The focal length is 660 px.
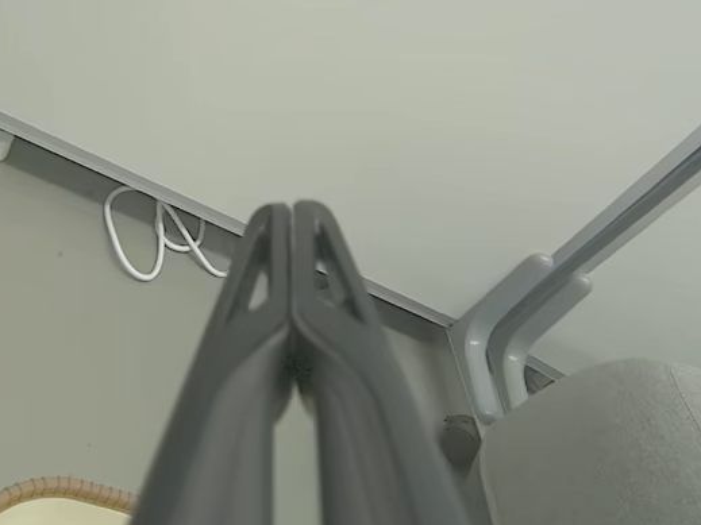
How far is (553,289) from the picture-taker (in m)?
0.961

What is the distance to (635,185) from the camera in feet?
2.754

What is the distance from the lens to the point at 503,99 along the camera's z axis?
2.415 feet

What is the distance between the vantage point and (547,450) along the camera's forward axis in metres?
0.684

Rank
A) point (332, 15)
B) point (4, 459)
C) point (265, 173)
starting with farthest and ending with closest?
point (265, 173) → point (332, 15) → point (4, 459)

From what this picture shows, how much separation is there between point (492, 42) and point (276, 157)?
0.274 meters

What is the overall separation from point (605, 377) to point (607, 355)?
40.8 centimetres

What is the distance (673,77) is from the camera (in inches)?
28.94

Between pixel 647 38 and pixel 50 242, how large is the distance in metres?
0.694

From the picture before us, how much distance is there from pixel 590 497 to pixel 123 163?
1.932 ft

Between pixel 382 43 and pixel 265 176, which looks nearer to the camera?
pixel 382 43

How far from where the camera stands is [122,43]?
650 mm

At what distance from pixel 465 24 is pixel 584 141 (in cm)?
21.9

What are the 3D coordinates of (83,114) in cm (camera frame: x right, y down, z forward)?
(-29.7, -16.5, 70.5)

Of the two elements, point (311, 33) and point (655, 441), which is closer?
point (655, 441)

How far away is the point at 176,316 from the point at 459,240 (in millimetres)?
374

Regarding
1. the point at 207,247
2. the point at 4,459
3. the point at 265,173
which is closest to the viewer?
the point at 4,459

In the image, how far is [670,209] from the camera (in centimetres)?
87.5

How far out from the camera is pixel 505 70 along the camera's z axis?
2.335ft

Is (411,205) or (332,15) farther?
(411,205)

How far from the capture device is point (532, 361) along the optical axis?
1.071 meters

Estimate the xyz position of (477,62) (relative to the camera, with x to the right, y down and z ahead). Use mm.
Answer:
(138, -217, 702)

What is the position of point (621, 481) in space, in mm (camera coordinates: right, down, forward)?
(233, 186, 605)
